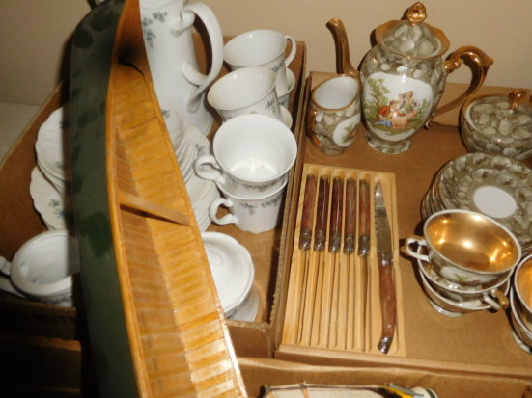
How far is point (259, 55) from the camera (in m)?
0.579
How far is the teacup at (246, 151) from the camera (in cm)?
49.0
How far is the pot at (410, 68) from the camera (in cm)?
58.6
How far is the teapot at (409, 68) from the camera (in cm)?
58.6
